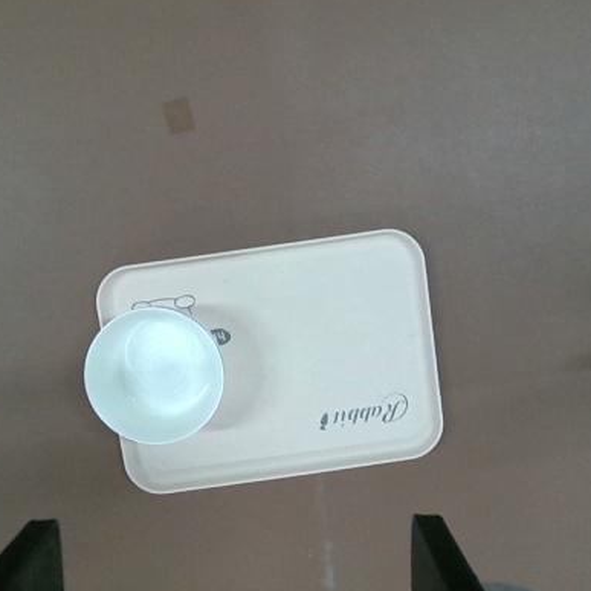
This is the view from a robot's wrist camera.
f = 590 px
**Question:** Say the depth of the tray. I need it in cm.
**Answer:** 55.7

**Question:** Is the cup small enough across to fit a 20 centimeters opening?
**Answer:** yes

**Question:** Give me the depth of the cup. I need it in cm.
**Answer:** 54.3

